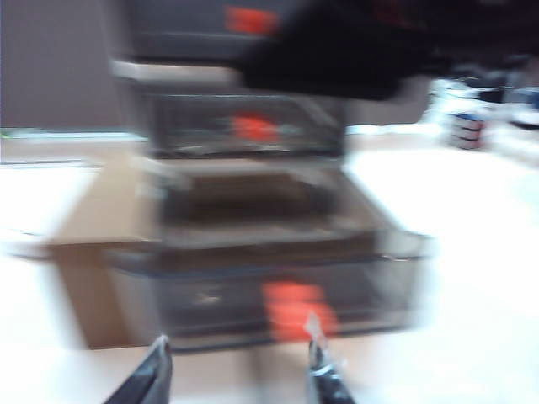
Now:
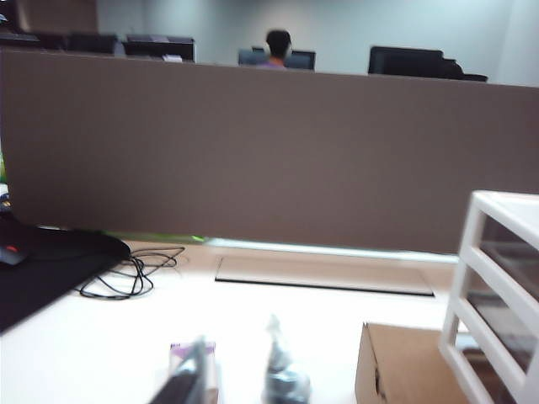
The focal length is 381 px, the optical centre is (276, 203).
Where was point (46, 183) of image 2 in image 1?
out of view
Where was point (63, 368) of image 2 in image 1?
out of view
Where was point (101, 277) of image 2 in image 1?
out of view
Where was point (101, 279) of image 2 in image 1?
out of view
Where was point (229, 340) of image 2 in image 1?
out of view
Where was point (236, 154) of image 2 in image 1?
out of view
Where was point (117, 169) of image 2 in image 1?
out of view
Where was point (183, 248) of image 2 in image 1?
out of view
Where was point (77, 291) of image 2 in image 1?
out of view
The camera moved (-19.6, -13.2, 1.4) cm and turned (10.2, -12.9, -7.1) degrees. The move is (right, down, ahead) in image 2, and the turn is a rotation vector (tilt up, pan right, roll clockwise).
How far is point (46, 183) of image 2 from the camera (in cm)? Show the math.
Match in image 1: out of view, so can't triangulate
Estimated depth ≈ 75.9 cm
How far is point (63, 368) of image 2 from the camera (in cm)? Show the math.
Match in image 1: out of view, so can't triangulate
Estimated depth ≈ 46.4 cm
